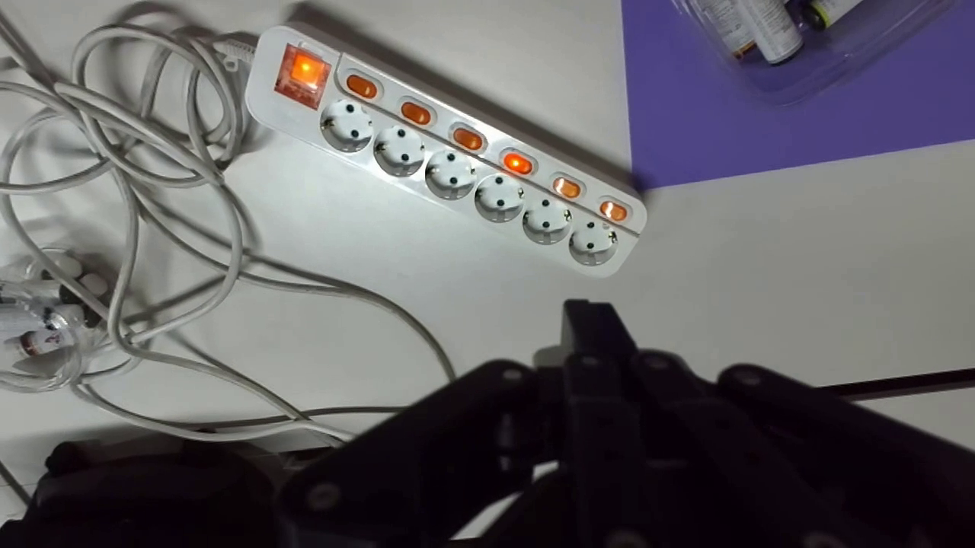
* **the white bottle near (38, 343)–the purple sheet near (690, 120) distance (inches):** 23.3
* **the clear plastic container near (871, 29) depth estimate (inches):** 15.5
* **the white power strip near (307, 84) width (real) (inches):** 3.0
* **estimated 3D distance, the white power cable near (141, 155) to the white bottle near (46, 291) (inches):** 5.9
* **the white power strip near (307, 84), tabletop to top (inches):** 1.5
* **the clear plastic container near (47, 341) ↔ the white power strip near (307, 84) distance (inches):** 13.4
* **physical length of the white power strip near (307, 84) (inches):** 12.3
